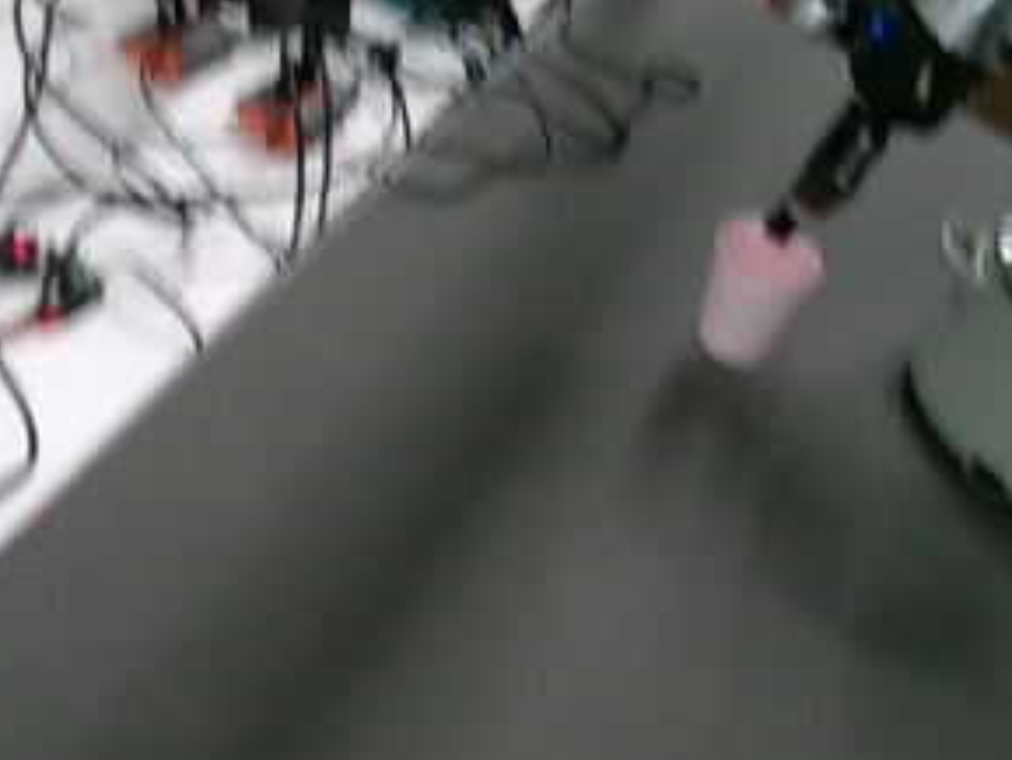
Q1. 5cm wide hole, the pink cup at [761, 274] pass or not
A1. No.

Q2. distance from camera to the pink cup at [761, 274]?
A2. About 97.0cm.

